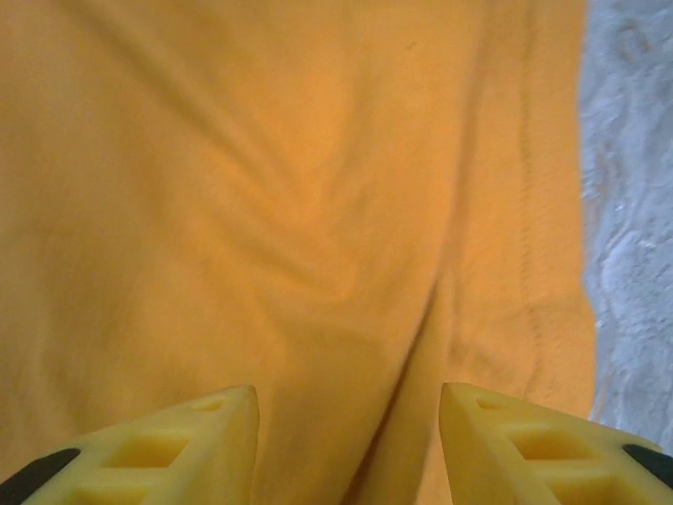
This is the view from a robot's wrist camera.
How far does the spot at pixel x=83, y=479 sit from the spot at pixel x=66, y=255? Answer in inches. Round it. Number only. 3
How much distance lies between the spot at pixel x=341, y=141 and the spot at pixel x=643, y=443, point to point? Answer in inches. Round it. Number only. 4
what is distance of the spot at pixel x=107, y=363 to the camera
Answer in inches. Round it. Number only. 5
